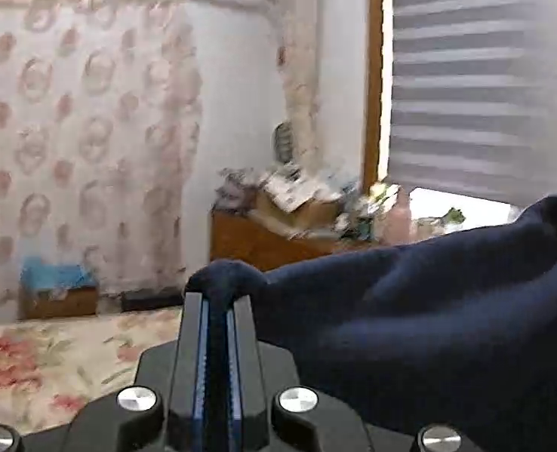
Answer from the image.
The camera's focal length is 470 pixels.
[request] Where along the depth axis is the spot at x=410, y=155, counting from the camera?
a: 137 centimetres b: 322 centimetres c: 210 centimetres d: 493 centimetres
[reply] c
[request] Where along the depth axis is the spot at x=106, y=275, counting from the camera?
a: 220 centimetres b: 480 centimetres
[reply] a
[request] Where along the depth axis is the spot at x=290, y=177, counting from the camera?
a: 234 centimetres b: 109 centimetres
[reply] a
